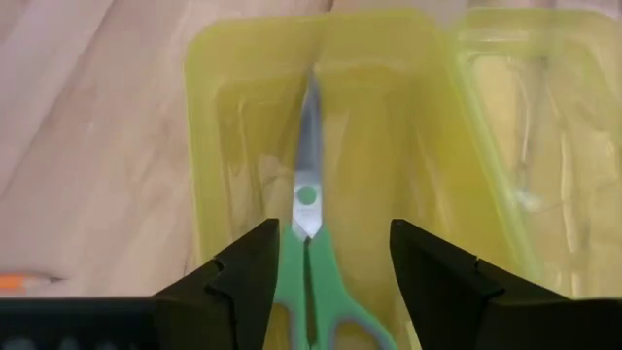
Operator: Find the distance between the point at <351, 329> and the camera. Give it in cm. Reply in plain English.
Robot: From the viewpoint of this photo, the point at <351, 329> is 15.1 cm away.
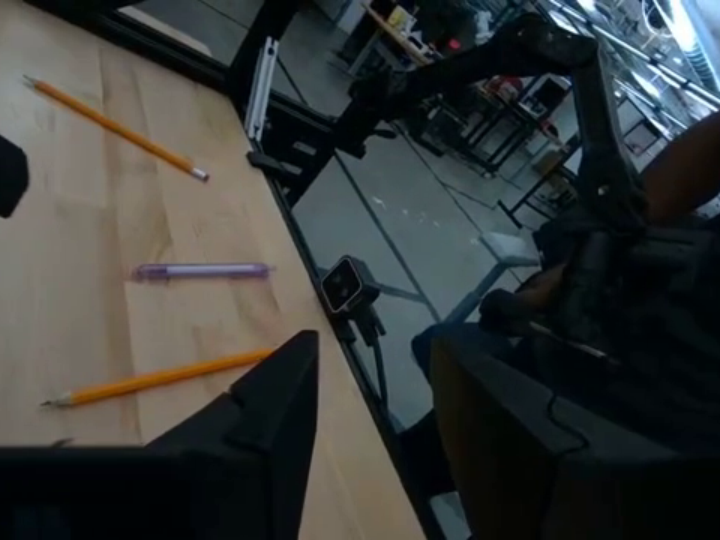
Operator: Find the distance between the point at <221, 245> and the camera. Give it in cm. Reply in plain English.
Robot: From the viewpoint of this photo, the point at <221, 245> is 46.4 cm away.
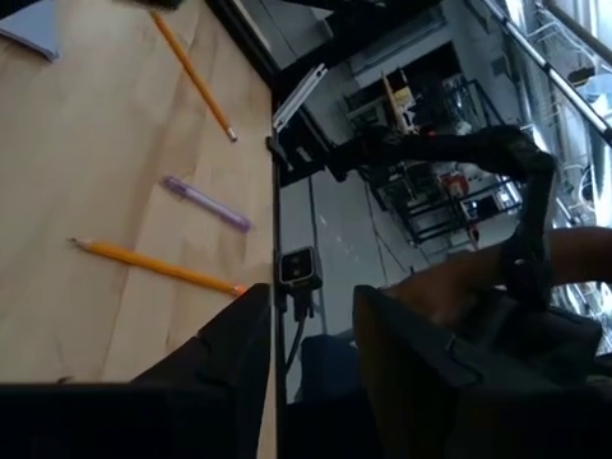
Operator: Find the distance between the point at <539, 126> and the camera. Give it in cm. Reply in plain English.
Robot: From the viewpoint of this photo, the point at <539, 126> is 497.2 cm away.
